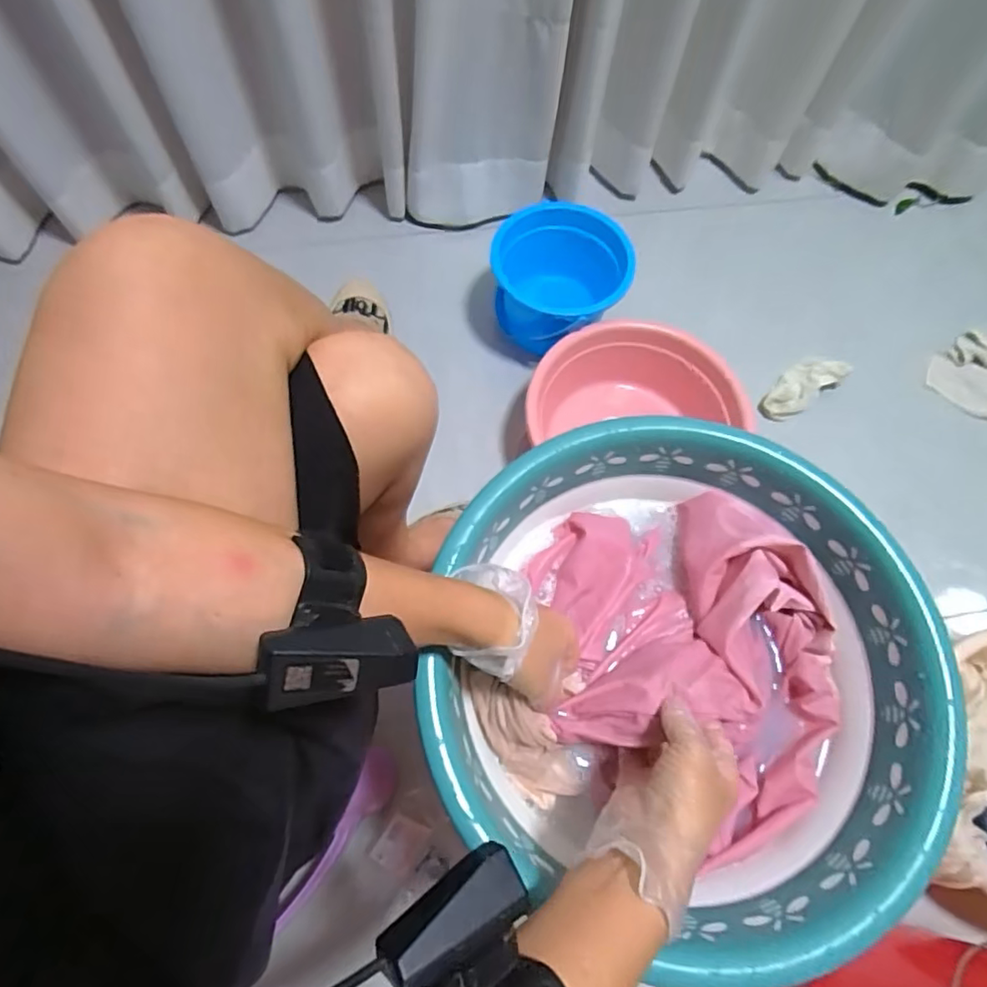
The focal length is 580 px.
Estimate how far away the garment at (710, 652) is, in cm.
45.4
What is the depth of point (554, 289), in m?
0.828
